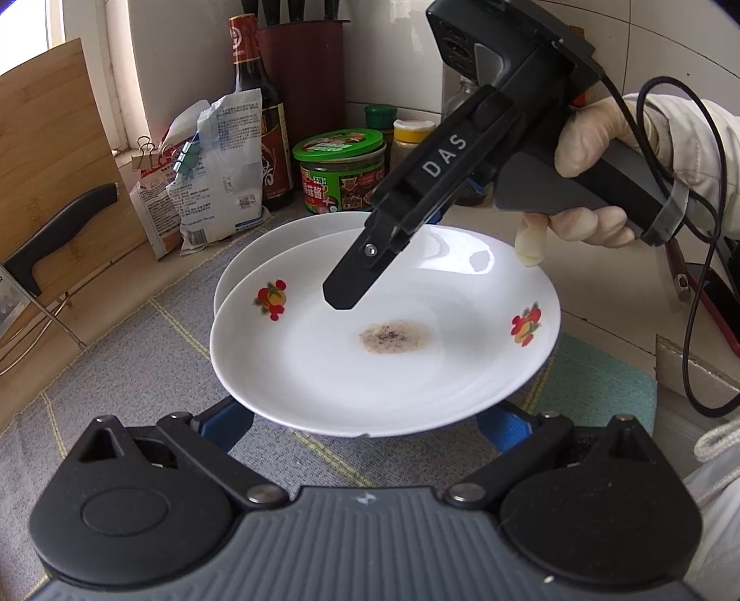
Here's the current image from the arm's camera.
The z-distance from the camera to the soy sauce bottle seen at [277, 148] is 0.35 meters.
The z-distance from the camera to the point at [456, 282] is 0.19 meters.
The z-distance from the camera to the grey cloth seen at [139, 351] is 0.24 meters.
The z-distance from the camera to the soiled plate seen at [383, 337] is 0.18 meters.
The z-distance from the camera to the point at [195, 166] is 0.30 meters.
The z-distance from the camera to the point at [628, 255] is 0.33 meters.
